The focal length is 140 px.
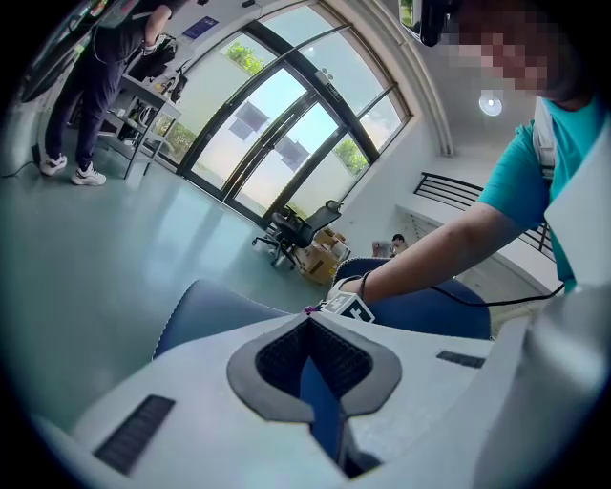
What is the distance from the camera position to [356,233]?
314.2 cm

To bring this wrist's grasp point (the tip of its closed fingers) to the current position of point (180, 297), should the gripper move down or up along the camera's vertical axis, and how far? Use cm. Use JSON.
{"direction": "down", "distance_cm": 22.5}

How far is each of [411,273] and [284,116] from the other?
8.840 feet

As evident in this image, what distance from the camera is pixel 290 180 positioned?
2.41 m

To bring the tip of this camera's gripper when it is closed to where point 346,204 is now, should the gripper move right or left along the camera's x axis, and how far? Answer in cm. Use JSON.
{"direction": "right", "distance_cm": 78.0}

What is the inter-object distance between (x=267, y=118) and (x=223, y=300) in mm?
2595

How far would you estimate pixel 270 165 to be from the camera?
2.19 m

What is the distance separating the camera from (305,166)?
93.01 inches

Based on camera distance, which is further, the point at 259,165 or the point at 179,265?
the point at 259,165

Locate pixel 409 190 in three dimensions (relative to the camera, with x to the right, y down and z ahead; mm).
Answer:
(2620, -1343, 3121)

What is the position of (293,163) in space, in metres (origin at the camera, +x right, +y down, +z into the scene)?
(-0.220, -1.367, 2.303)

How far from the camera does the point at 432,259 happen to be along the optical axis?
212mm

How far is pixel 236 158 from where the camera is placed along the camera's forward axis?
1930mm

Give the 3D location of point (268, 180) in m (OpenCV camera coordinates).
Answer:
(-0.635, -1.067, 2.290)

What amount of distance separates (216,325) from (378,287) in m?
0.33

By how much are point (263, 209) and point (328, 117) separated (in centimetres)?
206.8

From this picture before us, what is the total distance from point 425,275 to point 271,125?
8.655ft

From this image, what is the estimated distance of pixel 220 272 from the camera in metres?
0.97

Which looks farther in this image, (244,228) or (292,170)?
(292,170)

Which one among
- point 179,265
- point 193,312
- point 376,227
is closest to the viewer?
point 193,312

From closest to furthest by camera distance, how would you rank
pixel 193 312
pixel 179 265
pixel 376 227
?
pixel 193 312
pixel 179 265
pixel 376 227

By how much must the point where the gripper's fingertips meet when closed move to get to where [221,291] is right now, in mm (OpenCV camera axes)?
(-209, 62, 193)

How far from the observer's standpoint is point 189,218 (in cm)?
118.1

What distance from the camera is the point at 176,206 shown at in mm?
1124

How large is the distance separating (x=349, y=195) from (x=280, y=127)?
179.9cm

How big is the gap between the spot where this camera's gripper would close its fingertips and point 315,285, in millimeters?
2088

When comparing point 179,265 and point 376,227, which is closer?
point 179,265
